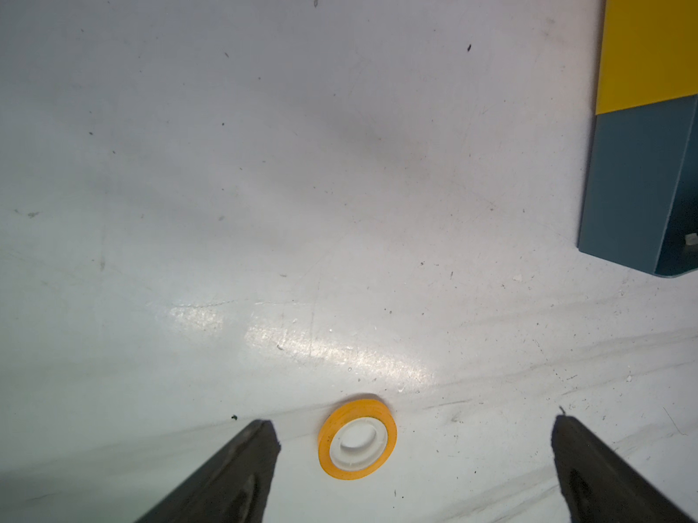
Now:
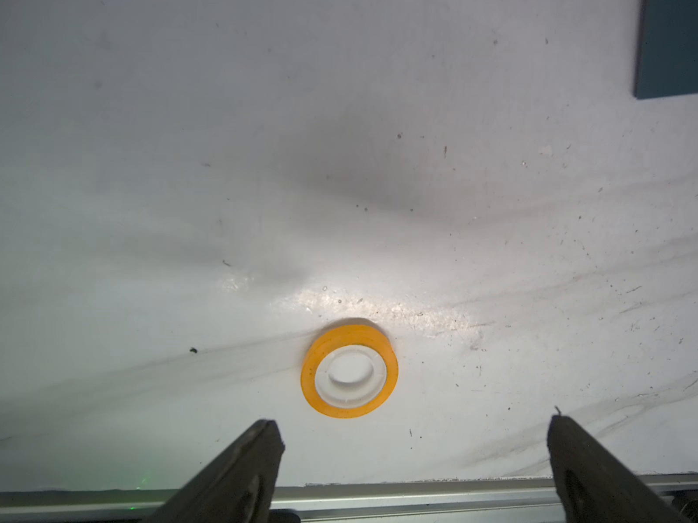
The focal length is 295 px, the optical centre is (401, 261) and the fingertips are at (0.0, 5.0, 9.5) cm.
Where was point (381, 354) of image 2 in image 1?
[385, 425]
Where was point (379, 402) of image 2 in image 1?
[377, 465]
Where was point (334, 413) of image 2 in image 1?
[340, 475]
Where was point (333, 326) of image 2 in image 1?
[349, 399]
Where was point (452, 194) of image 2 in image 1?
[452, 304]
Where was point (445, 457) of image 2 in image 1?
[420, 515]
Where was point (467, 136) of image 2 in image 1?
[467, 266]
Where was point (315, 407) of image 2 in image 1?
[326, 470]
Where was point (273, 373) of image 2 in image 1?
[295, 438]
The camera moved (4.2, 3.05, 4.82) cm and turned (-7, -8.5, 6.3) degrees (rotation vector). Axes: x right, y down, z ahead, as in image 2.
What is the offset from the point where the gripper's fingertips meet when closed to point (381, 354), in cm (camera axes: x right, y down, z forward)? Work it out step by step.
Match in image 1: (385, 425)
Lens distortion: small
With the camera's turn undone = (385, 425) rotated by (7, 8.5, -6.3) degrees = (444, 380)
Parallax in x = 444 - 381 = 63 px
Pixels from centre = 444 - 401 = 43 px
Depth = (focal length · move right - pixels from centre · move ahead) / parallax = (295 · 4.2 - 43 · 4.82) / 63 = (1239 - 207.26) / 63 = 1031.74 / 63 = 16.4 cm
Right of the camera ≈ -1.1 cm
Down from the camera ≈ 4.8 cm
From the fingertips = (right, down, depth) - fingertips = (-1.1, 4.8, 16.4) - (0.0, 5.0, 9.5) = (-1.1, -0.2, 6.9) cm
Between the fingers? no
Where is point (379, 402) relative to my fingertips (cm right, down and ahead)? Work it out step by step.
Match in image 1: (377, 465)
Lens distortion: small
With the camera's turn undone = (377, 465) rotated by (7, 8.5, -6.3) degrees = (440, 415)
Parallax in x = 440 - 379 = 61 px
Pixels from centre = 440 - 401 = 39 px
Depth = (focal length · move right - pixels from centre · move ahead) / parallax = (295 · 4.2 - 39 · 4.82) / 61 = (1239 - 187.98) / 61 = 1051.02 / 61 = 17.2 cm
Right of the camera ≈ -1.3 cm
Down from the camera ≈ 7.7 cm
From the fingertips = (right, down, depth) - fingertips = (-1.3, 7.7, 17.2) - (0.0, 5.0, 9.5) = (-1.3, 2.7, 7.7) cm
Between the fingers? no
